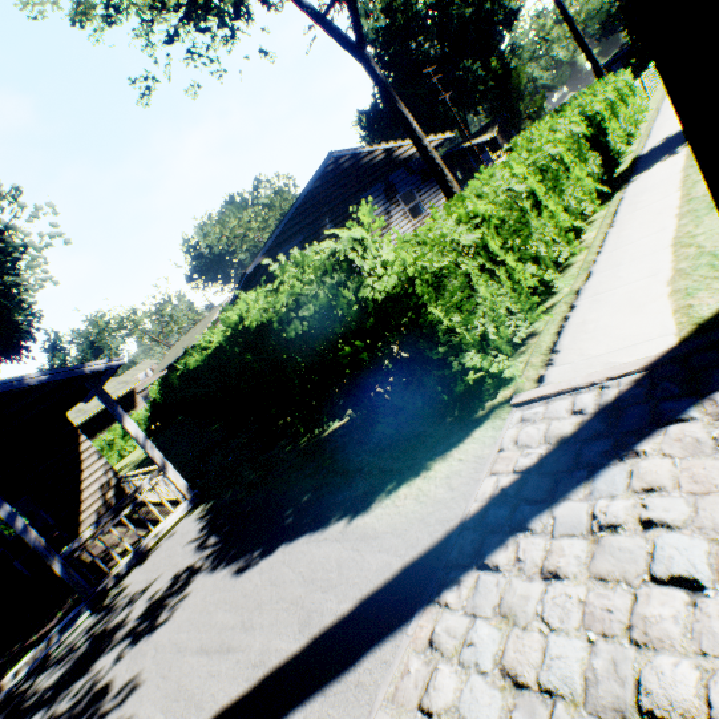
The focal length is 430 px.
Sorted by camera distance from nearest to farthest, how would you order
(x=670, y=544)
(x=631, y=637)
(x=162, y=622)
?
(x=631, y=637), (x=670, y=544), (x=162, y=622)

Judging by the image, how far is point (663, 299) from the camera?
4923 millimetres

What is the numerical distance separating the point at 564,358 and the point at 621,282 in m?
1.75

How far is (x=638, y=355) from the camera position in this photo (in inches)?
170

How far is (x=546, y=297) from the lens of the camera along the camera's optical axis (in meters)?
7.50

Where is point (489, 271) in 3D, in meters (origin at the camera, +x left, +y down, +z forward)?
(-1.90, -1.29, 6.22)

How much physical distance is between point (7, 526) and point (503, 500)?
34.1m

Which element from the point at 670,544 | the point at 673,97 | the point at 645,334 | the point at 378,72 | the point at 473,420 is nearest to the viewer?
the point at 670,544

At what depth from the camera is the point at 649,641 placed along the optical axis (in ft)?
7.48

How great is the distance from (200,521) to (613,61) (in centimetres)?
7044

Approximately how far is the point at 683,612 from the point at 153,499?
12.5m

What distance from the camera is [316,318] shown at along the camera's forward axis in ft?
17.5

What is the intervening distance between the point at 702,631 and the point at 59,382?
10.2 m

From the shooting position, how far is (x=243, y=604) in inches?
199

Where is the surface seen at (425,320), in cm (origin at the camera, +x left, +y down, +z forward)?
(-77, -46, 497)

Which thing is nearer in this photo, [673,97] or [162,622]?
[673,97]

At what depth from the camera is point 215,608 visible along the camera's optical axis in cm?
535

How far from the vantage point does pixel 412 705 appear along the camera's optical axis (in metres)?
2.80

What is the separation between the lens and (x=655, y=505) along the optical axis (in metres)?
2.90

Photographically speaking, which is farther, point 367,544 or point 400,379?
point 400,379

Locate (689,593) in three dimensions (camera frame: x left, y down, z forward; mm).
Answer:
(-1767, 1252, 2349)

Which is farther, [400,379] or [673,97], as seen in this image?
[400,379]

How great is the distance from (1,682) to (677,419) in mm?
10459
